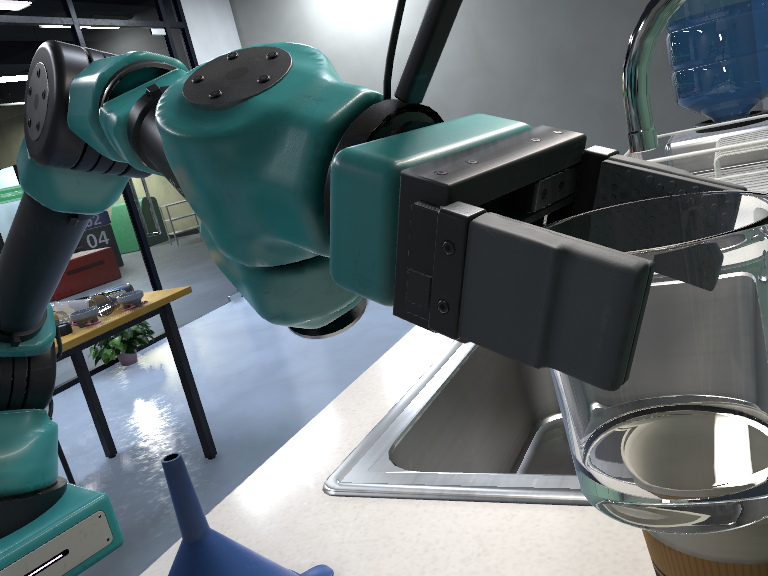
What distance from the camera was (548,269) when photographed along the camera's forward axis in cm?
19.2

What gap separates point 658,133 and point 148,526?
4.711 m

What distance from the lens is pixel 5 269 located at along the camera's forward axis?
0.772m

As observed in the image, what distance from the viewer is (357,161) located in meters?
0.235

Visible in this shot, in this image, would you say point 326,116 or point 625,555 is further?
point 625,555

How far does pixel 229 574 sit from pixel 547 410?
67.4 cm

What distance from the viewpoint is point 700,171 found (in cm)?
182.3

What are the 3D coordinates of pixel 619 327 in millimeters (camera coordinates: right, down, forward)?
(63, 10, 187)

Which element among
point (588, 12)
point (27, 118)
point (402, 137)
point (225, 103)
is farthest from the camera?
point (588, 12)

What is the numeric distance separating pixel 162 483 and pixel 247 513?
2533 mm

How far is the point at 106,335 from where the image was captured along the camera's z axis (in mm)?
2608

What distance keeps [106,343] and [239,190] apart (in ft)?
16.808

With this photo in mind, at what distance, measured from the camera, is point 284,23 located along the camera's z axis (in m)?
6.592

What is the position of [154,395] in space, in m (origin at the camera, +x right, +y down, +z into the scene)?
(-1.354, 0.634, 4.139)

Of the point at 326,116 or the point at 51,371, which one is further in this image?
the point at 51,371

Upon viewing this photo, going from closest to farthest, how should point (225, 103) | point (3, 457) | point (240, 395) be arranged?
1. point (225, 103)
2. point (3, 457)
3. point (240, 395)

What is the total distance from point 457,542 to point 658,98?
18.466 ft

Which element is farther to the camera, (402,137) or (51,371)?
(51,371)

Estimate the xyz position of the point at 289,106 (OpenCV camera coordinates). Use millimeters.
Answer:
(-38, -72, 280)

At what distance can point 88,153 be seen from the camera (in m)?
0.608

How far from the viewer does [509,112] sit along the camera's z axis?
5.960 m

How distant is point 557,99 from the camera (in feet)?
18.910

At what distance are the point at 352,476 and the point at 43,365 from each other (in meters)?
0.523
